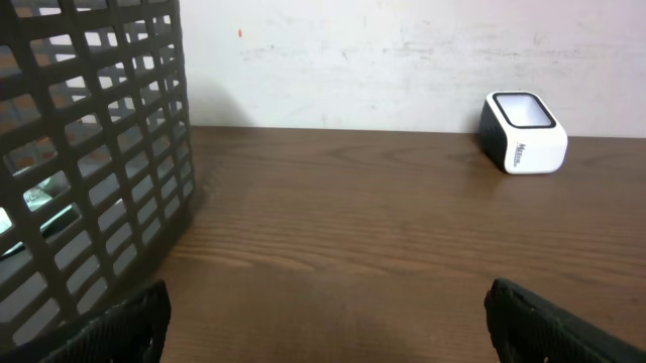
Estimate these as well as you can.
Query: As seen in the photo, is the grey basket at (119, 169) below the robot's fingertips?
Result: no
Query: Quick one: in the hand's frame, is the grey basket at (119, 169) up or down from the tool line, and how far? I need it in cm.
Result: 2.7 cm down
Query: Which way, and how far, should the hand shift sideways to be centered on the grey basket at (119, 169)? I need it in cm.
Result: 15.3 cm to the left
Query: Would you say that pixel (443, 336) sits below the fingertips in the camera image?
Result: yes
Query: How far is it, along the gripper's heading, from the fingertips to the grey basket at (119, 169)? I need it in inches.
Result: 5.9 in
